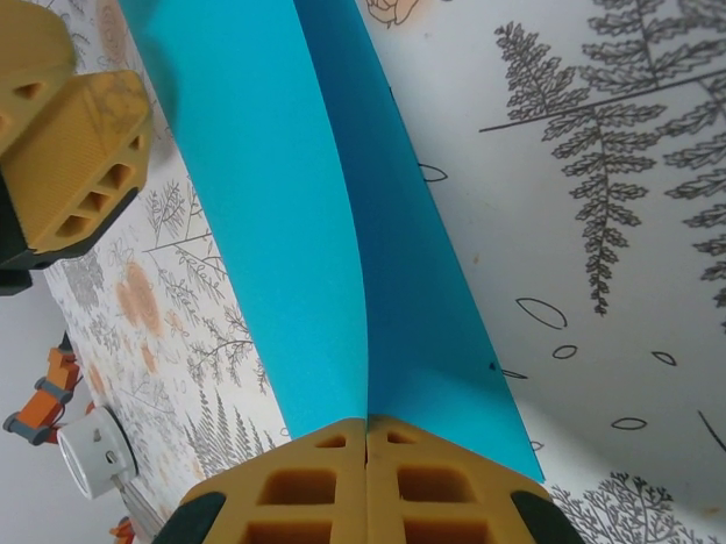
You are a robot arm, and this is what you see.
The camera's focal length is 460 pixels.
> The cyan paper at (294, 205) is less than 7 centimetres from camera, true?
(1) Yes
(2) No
(2) No
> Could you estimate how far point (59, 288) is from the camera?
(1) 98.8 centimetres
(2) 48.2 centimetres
(2) 48.2 centimetres
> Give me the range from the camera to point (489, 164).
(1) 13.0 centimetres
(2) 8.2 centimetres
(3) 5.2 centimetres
(2) 8.2 centimetres
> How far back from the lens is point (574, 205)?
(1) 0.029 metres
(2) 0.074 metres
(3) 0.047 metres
(2) 0.074 metres
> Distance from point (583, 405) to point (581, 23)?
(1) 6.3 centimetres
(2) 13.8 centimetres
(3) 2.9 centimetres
(1) 6.3 centimetres
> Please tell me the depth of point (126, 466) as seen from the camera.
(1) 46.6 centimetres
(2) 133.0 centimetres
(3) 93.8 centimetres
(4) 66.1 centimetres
(1) 46.6 centimetres
